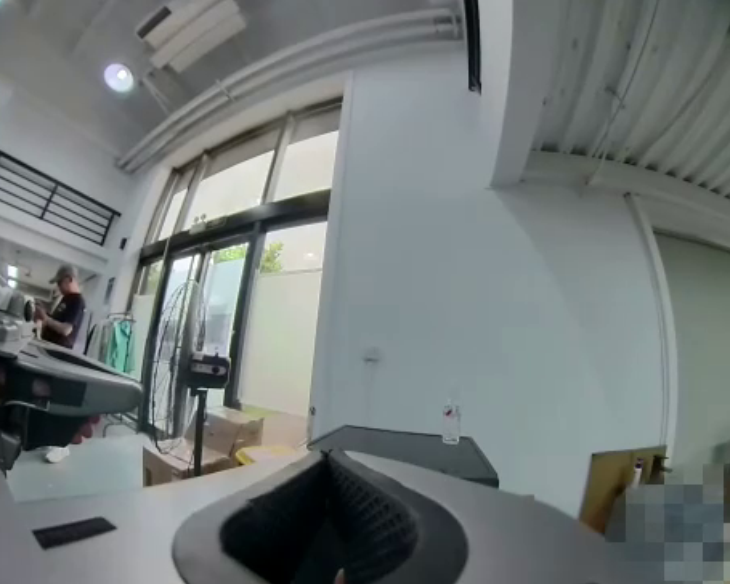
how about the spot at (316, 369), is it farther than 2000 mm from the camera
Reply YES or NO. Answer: NO.
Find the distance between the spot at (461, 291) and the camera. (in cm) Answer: 151.3 cm.
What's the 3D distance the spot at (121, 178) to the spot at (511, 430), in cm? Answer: 680.8 cm.
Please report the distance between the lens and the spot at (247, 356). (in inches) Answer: 81.6 in.
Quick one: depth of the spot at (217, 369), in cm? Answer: 96.9 cm.
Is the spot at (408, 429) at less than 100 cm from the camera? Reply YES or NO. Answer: NO.
